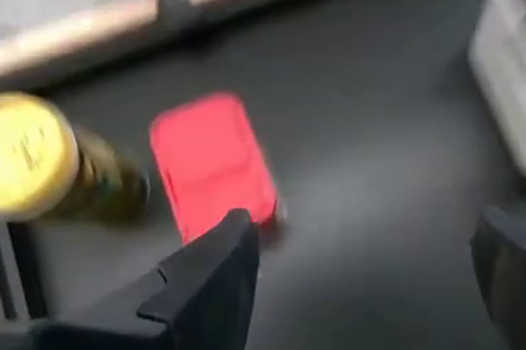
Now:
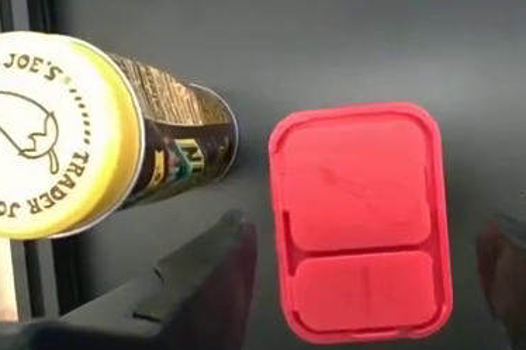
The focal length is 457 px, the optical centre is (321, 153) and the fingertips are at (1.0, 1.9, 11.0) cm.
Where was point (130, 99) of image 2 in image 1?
[65, 127]
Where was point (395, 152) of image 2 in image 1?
[219, 117]
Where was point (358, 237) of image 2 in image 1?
[209, 168]
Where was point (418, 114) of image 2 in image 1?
[227, 95]
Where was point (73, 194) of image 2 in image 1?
[37, 174]
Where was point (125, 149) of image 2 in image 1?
[65, 151]
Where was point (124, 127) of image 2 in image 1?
[63, 140]
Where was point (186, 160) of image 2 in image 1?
[107, 176]
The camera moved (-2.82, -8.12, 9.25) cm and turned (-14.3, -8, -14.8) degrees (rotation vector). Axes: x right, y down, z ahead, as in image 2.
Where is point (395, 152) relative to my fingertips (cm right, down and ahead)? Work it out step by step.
In image 1: (219, 117)
Lens distortion: small
With the camera's turn undone = (219, 117) rotated by (14.3, 8, 14.8) degrees = (308, -18)
Parallax in y = -18 − 152 = -170 px
Pixels from centre = -18 − 153 = -171 px
Depth = (focal length × move down − pixels from centre × move ahead) / parallax = (457 × (-8.12) − (-171) × 9.25) / (-170) = (-3710.84 − (-1581.75)) / (-170) = -2129.09 / (-170) = 12.5 cm
Right of the camera = (x − centre x) × depth / focal length = (395 − 321) × 12.5 / 457 = 2.0 cm
Down from the camera = (y − centre y) × depth / focal length = (152 − 153) × 12.5 / 457 = 0.0 cm
From the fingertips = (right, down, depth) − fingertips = (2.0, 0.0, 12.5) − (1.0, 1.9, 11.0) = (1.0, -1.9, 1.5) cm
Between the fingers? no
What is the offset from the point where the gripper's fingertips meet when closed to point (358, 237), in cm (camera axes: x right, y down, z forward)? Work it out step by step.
In image 1: (209, 168)
Lens distortion: small
With the camera's turn undone = (209, 168) rotated by (14.3, 8, 14.8) degrees = (287, 33)
Parallax in y = 33 − 237 = -204 px
Pixels from centre = 33 − 153 = -120 px
Depth = (focal length × move down − pixels from centre × move ahead) / parallax = (457 × (-8.12) − (-120) × 9.25) / (-204) = (-3710.84 − (-1110)) / (-204) = -2600.84 / (-204) = 12.7 cm
Right of the camera = (x − centre x) × depth / focal length = (358 − 321) × 12.7 / 457 = 1.0 cm
Down from the camera = (y − centre y) × depth / focal length = (237 − 153) × 12.7 / 457 = 2.3 cm
From the fingertips = (right, down, depth) − fingertips = (1.0, 2.3, 12.7) − (1.0, 1.9, 11.0) = (0.0, 0.4, 1.7) cm
Between the fingers? maybe
